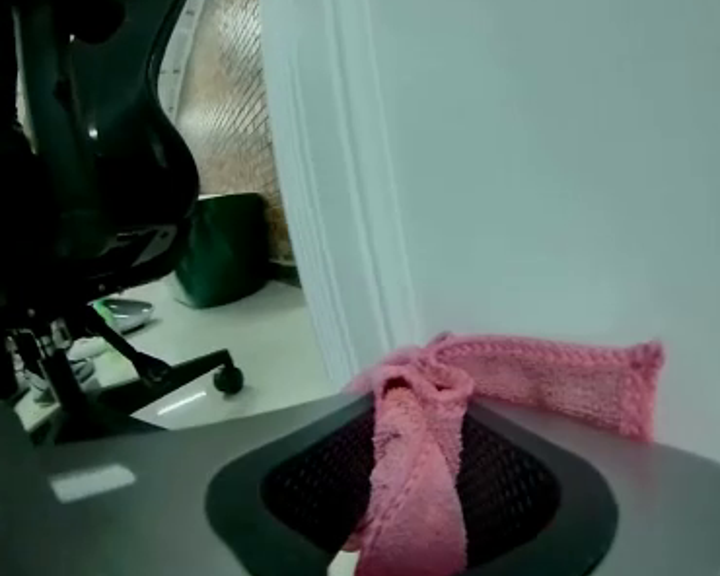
The camera is separated from the surface at 485,67 by 6 cm.
From the viewpoint of this photo, the surface at 610,180 is 5 cm away.
From where the picture was taken, the surface at 259,407 is about 63 cm away.
Between the surface at 275,108 and the surface at 485,67, the distance is 13 cm.
Measured from the camera, the farther of the surface at 275,108 and the surface at 253,180 is the surface at 253,180.
From the surface at 464,462 to the surface at 259,407 it is 62 cm.
As far as I can tell, the surface at 296,310 is 121 cm from the camera.
The depth at the surface at 464,462 is 10 cm.
